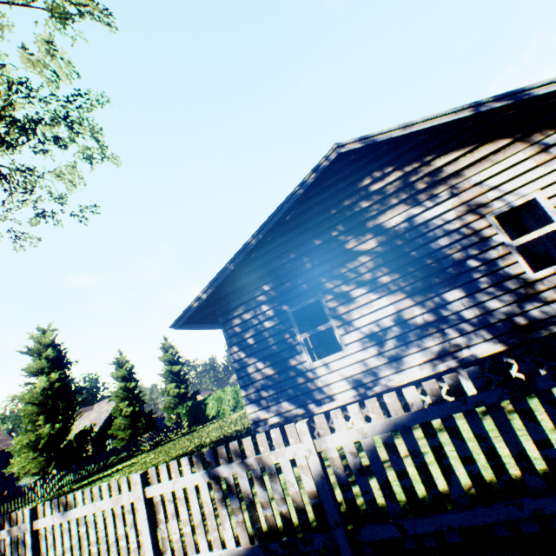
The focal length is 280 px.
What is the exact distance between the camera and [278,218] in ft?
24.4

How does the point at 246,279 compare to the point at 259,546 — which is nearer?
the point at 259,546

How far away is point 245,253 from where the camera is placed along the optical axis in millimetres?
7656

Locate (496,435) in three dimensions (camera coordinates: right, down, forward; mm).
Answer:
(3181, 2295, 4047)

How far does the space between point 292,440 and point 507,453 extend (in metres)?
2.81

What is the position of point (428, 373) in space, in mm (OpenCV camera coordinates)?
(3183, 2009, 5871)

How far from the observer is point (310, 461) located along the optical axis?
2.82 meters

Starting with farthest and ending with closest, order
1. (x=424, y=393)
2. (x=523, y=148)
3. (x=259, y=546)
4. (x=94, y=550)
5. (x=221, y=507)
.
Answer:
(x=424, y=393) > (x=523, y=148) > (x=94, y=550) > (x=221, y=507) > (x=259, y=546)

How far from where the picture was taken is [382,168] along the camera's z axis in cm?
707

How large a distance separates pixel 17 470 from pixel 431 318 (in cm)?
3114

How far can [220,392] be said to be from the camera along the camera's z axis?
32.2 m

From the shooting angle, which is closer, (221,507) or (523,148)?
(221,507)

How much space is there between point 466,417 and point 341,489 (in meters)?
1.37

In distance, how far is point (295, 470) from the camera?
228 inches

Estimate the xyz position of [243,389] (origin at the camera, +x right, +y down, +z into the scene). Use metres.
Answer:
(-0.94, 3.04, 7.58)

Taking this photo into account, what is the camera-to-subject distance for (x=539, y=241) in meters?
9.79

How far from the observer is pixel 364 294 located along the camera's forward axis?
6750mm

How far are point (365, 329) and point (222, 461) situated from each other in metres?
4.40

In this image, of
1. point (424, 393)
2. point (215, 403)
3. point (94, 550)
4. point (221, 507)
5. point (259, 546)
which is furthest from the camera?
point (215, 403)

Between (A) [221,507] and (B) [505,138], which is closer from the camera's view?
(A) [221,507]

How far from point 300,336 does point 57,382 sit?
27.2 meters

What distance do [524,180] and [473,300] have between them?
2.74 m

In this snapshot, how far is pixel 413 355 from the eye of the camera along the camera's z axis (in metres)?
6.12
